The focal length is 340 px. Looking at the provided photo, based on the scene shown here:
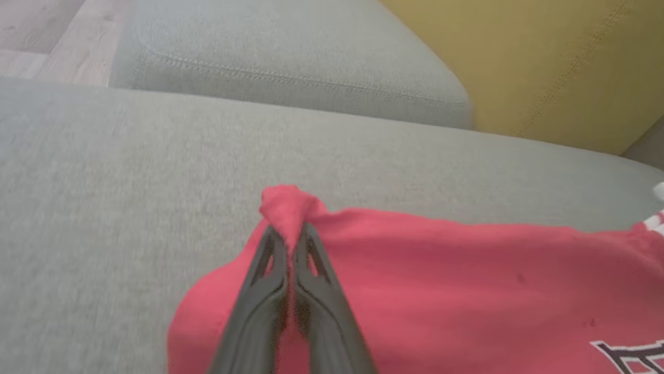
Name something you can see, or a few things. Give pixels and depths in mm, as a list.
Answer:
- garment (471,287): 165 mm

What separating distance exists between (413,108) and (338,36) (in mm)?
158

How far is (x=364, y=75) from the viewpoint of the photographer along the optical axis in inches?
20.12

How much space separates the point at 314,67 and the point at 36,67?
0.860 meters

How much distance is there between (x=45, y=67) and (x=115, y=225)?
1020mm

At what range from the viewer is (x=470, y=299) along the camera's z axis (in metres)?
0.161

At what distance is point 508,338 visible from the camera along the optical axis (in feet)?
0.554

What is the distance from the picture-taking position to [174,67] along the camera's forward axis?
403 mm

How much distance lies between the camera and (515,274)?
0.176 meters

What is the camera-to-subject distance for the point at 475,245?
0.163 meters

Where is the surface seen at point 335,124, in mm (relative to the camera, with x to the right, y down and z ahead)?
(3, -57, 317)

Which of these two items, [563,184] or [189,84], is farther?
[189,84]

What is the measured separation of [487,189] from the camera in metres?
0.295

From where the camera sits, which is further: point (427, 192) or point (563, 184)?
point (563, 184)

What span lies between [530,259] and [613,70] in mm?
520

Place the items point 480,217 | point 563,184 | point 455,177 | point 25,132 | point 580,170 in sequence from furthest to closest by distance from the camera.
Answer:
point 580,170
point 563,184
point 455,177
point 480,217
point 25,132

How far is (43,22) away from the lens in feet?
3.280

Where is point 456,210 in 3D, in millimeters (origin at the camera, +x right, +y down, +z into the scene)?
(88, 17, 256)
